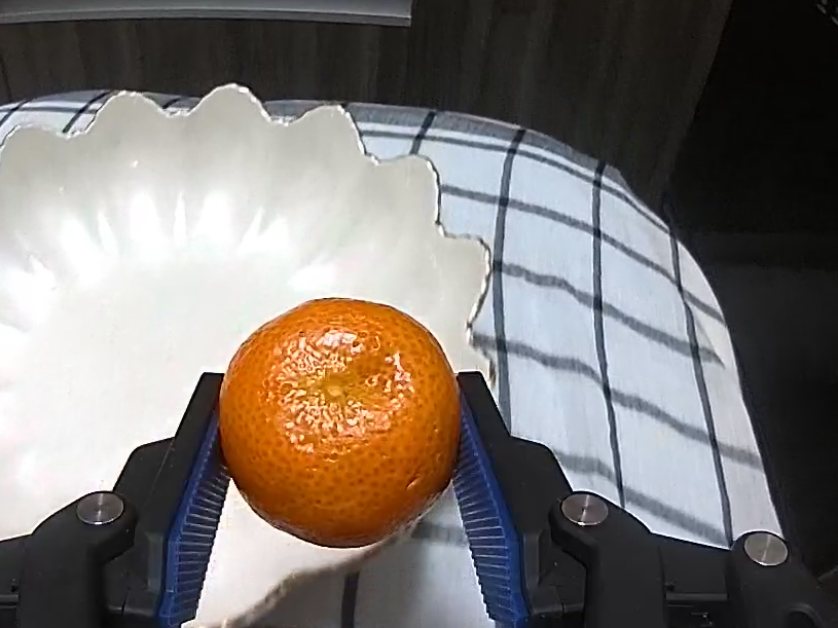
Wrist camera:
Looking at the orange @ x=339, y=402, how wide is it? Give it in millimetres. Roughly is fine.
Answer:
39
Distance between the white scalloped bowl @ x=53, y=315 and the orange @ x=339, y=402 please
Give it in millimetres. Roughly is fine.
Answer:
257
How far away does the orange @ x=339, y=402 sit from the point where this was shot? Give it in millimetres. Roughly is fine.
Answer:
94
